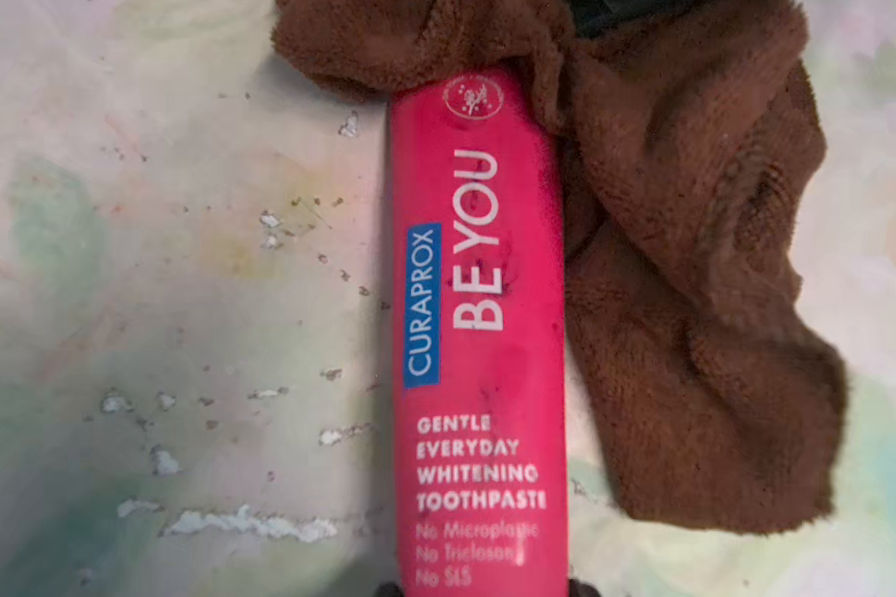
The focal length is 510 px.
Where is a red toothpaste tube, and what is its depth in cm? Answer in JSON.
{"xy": [473, 157], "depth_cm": 9.8}
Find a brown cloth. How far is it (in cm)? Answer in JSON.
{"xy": [678, 110], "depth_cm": 9.9}
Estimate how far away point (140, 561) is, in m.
0.094
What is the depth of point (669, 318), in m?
0.105
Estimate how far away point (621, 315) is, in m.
0.108
